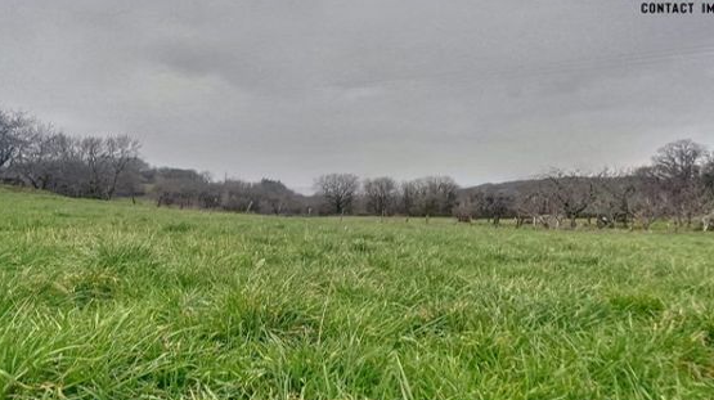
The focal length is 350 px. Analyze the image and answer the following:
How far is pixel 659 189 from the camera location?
45.5m

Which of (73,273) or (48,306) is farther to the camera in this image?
(73,273)

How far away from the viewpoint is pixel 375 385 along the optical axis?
1770mm

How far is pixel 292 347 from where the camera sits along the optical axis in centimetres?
211

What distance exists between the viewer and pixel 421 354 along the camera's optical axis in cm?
216

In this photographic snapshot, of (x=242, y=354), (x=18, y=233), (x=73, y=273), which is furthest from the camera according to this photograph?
(x=18, y=233)

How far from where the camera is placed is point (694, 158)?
198 feet

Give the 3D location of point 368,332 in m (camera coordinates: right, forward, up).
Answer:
(0.08, 2.33, -0.88)

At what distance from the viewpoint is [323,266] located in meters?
4.45

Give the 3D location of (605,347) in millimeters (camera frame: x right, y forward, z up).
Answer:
(1460, 2087, -872)

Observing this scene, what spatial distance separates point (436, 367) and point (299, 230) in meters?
7.72

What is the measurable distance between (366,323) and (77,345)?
166 cm

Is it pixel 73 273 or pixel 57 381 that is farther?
pixel 73 273

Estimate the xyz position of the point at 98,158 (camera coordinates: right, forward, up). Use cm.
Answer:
(-4971, 6637, 784)

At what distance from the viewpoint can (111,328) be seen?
2.02 metres

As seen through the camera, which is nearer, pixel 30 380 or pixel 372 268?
pixel 30 380

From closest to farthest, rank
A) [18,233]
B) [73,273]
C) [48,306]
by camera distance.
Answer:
[48,306] < [73,273] < [18,233]

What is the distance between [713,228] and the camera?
37.3 meters

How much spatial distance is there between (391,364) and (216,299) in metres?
1.47

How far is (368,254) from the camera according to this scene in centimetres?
585

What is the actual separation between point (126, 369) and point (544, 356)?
224 centimetres

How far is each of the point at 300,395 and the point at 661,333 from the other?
93.9 inches

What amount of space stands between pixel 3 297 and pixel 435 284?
3.73 meters
